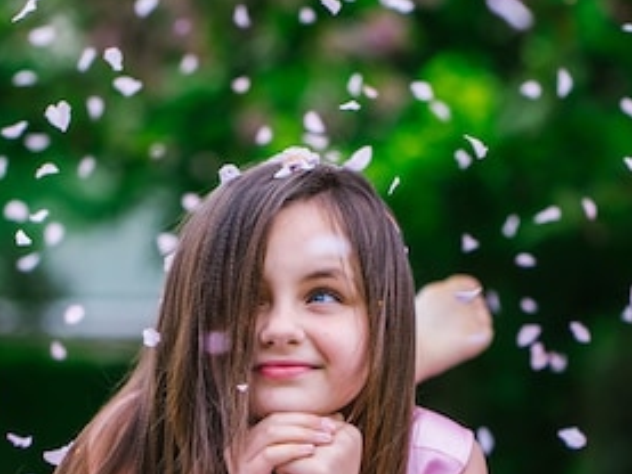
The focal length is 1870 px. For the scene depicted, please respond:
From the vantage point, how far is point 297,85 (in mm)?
6863

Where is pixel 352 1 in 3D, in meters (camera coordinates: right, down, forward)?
(0.11, -0.74, 5.88)

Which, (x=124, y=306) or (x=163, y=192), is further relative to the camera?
(x=124, y=306)

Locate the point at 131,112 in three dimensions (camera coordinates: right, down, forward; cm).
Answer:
(-88, -59, 894)

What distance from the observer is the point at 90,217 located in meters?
15.6

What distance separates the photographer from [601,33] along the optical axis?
6.45 meters

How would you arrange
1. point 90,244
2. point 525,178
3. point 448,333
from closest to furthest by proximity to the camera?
point 448,333 < point 525,178 < point 90,244

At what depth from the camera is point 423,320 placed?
446 centimetres

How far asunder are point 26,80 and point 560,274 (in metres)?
4.68

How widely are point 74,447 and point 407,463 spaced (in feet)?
1.99

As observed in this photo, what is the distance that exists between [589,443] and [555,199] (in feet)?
6.53

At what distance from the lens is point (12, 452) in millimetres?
12554

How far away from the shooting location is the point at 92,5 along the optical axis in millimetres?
7738

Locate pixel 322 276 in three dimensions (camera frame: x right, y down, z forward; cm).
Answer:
(1, 6, 302)

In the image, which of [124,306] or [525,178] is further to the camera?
[124,306]

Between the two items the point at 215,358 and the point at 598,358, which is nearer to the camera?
the point at 215,358

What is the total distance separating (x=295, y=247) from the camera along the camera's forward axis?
3.02 metres

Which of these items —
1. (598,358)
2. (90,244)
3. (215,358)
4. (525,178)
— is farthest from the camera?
(90,244)

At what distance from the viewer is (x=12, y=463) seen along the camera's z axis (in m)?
12.5

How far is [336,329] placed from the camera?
2.99 meters

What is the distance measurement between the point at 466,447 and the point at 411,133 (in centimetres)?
368

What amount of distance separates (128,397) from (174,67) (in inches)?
189

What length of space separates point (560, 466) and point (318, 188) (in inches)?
253
